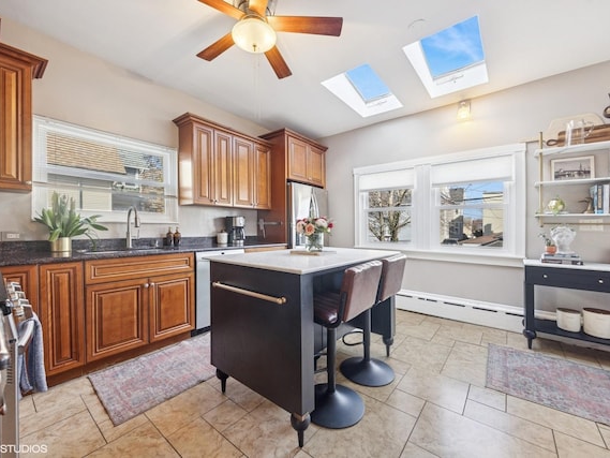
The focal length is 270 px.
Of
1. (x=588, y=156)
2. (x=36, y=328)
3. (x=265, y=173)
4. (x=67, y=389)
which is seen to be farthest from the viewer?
(x=265, y=173)

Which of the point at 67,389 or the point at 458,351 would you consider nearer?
the point at 67,389

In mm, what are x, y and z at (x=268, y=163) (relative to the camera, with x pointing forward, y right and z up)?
(4087, -560, 998)

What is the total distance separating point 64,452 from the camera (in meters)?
1.40

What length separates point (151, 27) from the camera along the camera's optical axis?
86.6 inches

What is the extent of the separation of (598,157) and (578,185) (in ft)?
0.96

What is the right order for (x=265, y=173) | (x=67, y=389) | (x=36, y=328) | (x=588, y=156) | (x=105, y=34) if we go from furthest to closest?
(x=265, y=173) > (x=588, y=156) > (x=105, y=34) > (x=67, y=389) > (x=36, y=328)

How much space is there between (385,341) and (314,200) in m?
2.47

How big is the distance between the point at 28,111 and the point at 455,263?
4474 millimetres

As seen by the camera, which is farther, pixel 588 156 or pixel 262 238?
pixel 262 238

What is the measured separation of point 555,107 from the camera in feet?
9.37

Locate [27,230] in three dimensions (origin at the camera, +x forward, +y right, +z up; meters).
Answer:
(2.25, -2.36, -0.01)

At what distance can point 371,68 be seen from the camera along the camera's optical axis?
282 cm

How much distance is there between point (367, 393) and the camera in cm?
193

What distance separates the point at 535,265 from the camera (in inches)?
102

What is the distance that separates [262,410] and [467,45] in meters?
3.62

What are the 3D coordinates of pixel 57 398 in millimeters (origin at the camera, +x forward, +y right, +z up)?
(1830, -1706, -1165)

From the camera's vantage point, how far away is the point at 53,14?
6.86 feet

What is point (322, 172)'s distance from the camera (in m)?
4.62

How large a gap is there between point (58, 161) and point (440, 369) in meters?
3.86

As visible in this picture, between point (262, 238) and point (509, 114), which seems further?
point (262, 238)

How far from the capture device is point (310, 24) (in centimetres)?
180

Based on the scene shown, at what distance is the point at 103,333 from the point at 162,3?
2575 mm
